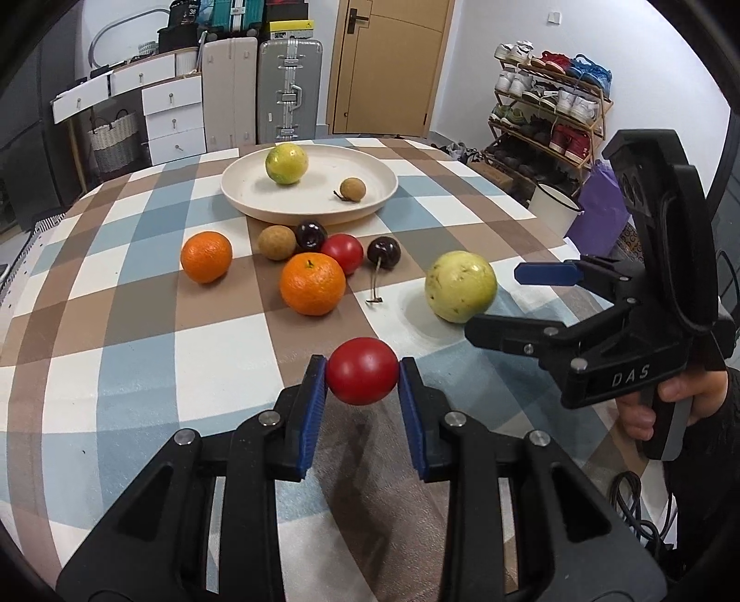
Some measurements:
[request] Does the red tomato at (x=363, y=366) have a width larger than 0.013 m?
(1) No
(2) Yes
[reply] (2) Yes
[request] Looking at this photo, what's the depth of the red tomato at (x=363, y=366)?
(1) 0.113 m
(2) 0.161 m
[reply] (1) 0.113 m
[request] Camera-to-shoe rack at (x=543, y=109) range?
(1) 1.156 m
(2) 0.567 m
(3) 2.358 m
[reply] (1) 1.156 m
[request] Of the cream plate and the small brown longan at (x=276, y=243), which has the smaller depth?
(1) the cream plate
(2) the small brown longan
[reply] (2) the small brown longan
